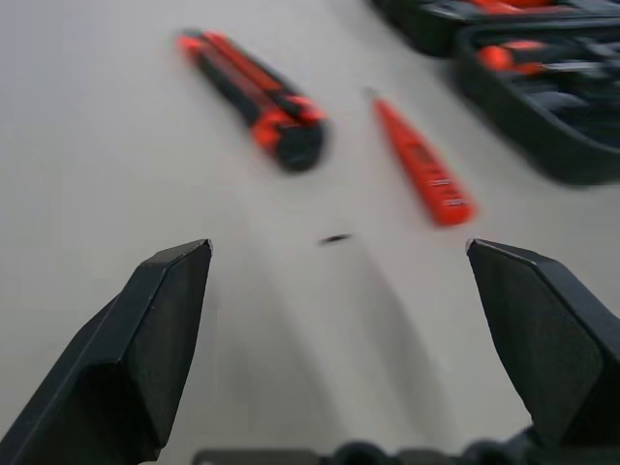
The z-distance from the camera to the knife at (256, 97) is 20.4 centimetres.
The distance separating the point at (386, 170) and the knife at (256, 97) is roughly 8.0 centimetres.
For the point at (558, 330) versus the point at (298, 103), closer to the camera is the point at (558, 330).
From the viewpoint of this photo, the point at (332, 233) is 16.5 centimetres away.
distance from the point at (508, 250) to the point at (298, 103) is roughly 14.3 centimetres
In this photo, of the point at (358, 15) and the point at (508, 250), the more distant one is the point at (358, 15).
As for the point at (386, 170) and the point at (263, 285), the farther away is the point at (386, 170).
